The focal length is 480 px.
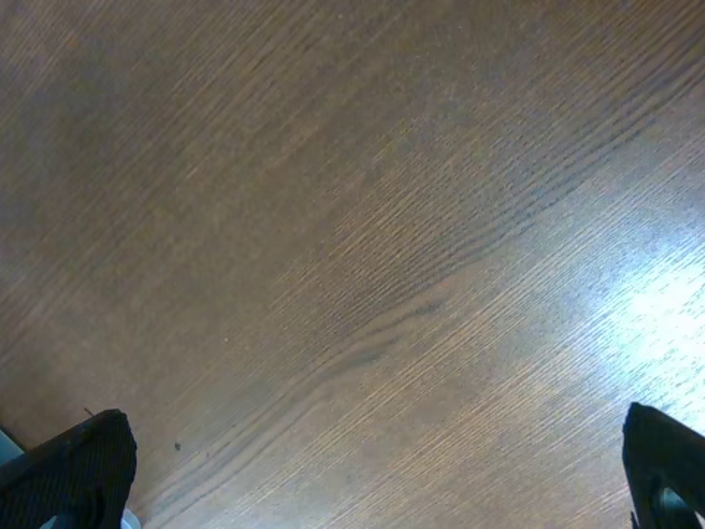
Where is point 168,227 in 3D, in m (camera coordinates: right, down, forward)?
(-0.121, -0.025, 0.314)

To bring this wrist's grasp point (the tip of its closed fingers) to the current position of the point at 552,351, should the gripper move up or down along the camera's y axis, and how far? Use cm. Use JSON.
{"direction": "down", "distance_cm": 2.3}

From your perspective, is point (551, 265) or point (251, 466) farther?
point (251, 466)

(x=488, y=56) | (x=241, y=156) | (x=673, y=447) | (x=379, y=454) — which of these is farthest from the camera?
(x=379, y=454)

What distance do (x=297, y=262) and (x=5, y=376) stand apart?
0.761ft

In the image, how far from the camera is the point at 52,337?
336mm

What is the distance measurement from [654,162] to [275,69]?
0.237 metres

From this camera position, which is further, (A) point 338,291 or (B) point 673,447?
(A) point 338,291

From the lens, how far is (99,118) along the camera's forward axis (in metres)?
0.305

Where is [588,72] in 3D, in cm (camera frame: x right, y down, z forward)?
(13.9, -11.3, 27.7)

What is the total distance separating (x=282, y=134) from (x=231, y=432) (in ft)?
0.684

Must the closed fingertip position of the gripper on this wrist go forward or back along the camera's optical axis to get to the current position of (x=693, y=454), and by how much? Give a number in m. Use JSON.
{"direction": "back", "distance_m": 0.022}

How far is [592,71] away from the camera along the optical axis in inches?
10.90

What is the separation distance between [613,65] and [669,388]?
0.209 meters

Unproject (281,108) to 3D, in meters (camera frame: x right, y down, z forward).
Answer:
(-0.044, -0.097, 0.295)

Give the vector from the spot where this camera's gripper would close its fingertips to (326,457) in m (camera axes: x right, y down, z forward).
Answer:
(-0.019, 0.102, 0.241)

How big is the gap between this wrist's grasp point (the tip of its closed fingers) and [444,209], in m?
0.222

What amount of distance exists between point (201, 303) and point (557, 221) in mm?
237

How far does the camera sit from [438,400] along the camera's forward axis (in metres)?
0.322

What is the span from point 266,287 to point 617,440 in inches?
10.15

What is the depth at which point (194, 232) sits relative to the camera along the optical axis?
0.314 meters

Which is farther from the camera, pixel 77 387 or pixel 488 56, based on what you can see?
pixel 77 387

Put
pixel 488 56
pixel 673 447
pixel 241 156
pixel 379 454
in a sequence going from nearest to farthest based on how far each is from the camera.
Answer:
pixel 673 447 < pixel 488 56 < pixel 241 156 < pixel 379 454

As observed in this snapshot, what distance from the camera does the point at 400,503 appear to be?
1.109 feet

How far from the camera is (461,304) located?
0.309 m

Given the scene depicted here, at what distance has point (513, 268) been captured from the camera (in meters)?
0.302

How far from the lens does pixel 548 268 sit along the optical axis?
0.985 ft
